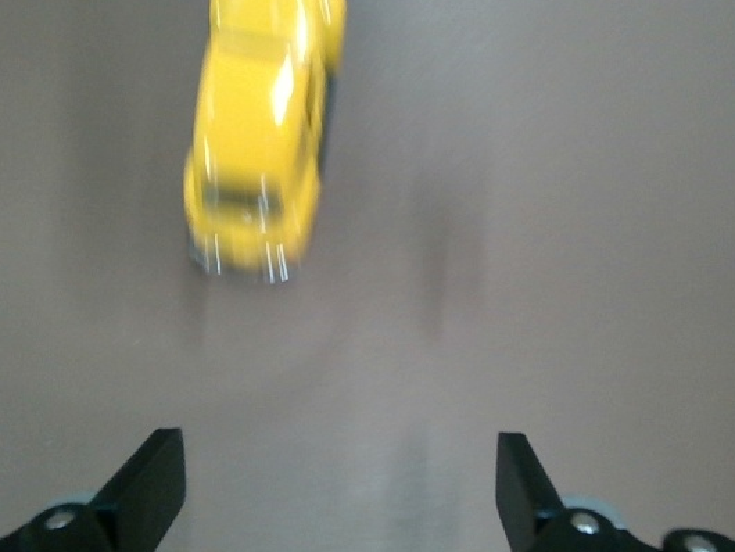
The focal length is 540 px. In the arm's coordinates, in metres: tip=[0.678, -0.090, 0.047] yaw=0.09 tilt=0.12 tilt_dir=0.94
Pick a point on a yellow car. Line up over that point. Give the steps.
Yellow car: at (253, 178)
Spot straight below the gripper: (343, 405)
Gap right in the picture ≈ -0.027 m
Gap up in the picture ≈ 0.082 m
Picture right, in the arm's axes = (cos(yaw), sin(yaw)) = (cos(0.09), sin(0.09)) = (0.996, 0.090)
Picture up, in the arm's axes = (-sin(yaw), cos(yaw)) = (-0.090, 0.996)
Move = gap right × picture right + gap up × picture up = -0.027 × (0.996, 0.090) + 0.082 × (-0.090, 0.996) = (-0.034, 0.079) m
Goal = tip + move = (0.678, -0.090) + (-0.034, 0.079) = (0.644, -0.011) m
Length of the move = √((-0.034)² + 0.079²) = 0.086 m
Lined up to begin with (within 0.02 m)? 0.086 ≥ 0.02, so no
